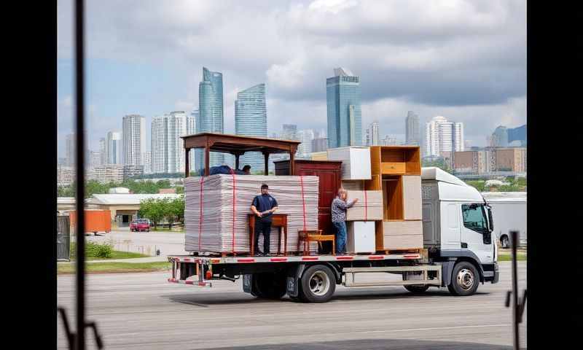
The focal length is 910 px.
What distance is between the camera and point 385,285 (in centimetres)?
2155

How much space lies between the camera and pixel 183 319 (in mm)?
18562

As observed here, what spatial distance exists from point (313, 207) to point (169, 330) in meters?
6.08

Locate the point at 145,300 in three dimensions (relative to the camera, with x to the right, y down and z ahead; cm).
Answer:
(-374, 322, 2322)

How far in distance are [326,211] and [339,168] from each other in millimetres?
1111

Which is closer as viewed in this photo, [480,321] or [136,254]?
[480,321]

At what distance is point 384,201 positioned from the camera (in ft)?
75.4

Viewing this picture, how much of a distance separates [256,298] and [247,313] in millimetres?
3567

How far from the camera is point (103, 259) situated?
49.8 metres

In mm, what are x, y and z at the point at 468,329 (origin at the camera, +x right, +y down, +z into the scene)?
(3163, 2758, 16234)

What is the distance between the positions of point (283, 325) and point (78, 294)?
42.5 feet

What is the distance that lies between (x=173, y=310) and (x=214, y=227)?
2112 mm

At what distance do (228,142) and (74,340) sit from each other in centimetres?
1647

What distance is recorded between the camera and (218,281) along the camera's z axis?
3098 centimetres

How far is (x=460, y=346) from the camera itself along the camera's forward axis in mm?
13938

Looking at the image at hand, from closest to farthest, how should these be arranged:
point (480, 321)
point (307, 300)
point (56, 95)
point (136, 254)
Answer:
point (56, 95)
point (480, 321)
point (307, 300)
point (136, 254)

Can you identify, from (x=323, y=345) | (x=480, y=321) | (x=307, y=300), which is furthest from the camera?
(x=307, y=300)

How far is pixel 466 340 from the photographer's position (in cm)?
1474

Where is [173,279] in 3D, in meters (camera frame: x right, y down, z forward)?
(-2.71, 2.39, 20.75)

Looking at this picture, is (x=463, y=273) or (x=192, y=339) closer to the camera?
(x=192, y=339)

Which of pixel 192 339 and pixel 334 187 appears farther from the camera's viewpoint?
pixel 334 187

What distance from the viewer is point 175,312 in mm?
20031

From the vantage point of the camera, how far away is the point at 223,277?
20.6 meters
